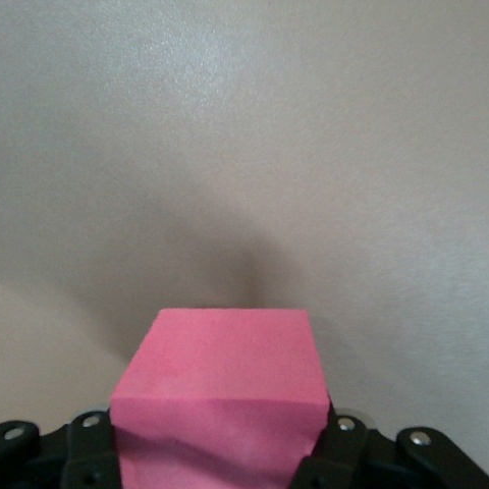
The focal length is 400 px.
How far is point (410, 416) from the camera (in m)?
0.20
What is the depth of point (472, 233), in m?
0.18
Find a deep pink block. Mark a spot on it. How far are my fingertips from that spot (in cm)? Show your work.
Where the fingertips would meet: pixel (229, 398), depth ≈ 16.4 cm
Deep pink block: pixel (220, 402), depth ≈ 11.1 cm
Forward = object depth − fingertip depth = 11.1 − 16.4 = -5.3 cm
Right of the fingertips ≈ 0.1 cm
Down from the fingertips ≈ -1.9 cm
Distance = √(forward² + right² + down²) = √((-5.3)² + 0.1² + (-1.9)²) = 5.6 cm
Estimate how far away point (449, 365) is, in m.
0.19
